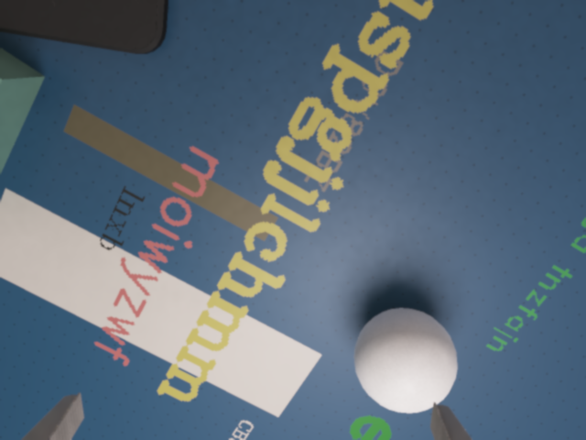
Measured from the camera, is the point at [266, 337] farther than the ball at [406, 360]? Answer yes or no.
yes
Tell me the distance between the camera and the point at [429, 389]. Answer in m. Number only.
0.185
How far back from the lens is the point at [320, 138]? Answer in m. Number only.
0.199
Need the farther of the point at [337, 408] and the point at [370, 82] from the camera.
point at [337, 408]
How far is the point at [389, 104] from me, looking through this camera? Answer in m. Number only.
0.193
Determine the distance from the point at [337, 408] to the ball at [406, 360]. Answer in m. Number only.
0.073
